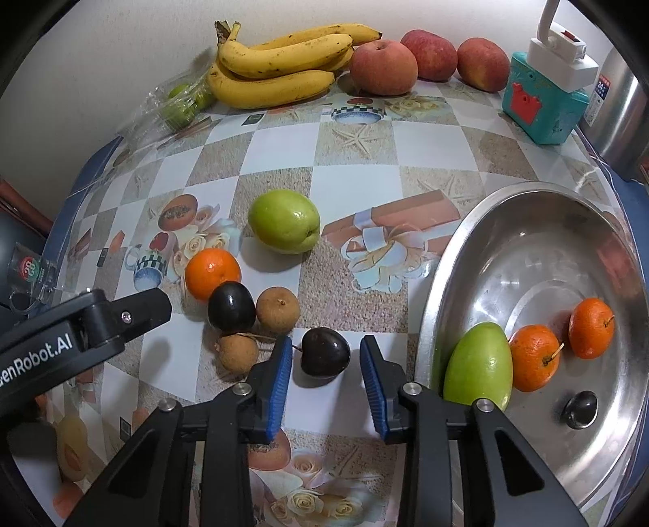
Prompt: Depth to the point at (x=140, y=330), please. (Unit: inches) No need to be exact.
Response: 4

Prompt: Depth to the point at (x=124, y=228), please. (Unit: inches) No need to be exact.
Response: 9

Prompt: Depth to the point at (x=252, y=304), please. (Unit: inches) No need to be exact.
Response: 5

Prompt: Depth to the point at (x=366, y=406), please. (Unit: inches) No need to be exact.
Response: 5

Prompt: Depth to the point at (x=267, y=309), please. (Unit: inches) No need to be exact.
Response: 5

